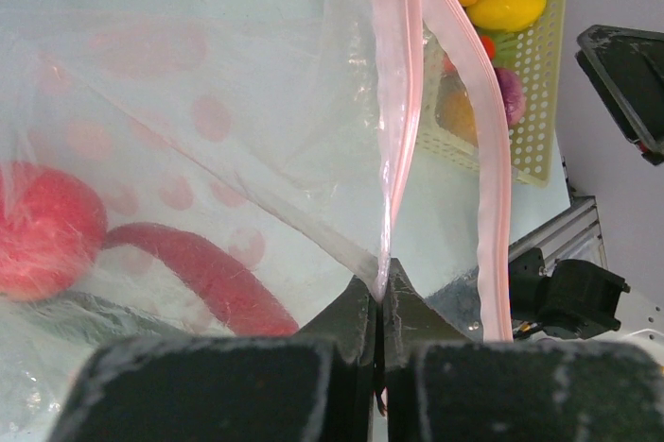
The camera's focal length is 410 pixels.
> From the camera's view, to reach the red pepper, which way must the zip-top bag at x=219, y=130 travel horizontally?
left
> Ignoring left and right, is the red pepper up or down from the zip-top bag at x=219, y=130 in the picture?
down
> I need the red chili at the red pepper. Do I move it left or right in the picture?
left
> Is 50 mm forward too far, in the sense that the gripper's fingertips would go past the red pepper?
No.
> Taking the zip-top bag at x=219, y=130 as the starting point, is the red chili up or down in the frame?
down
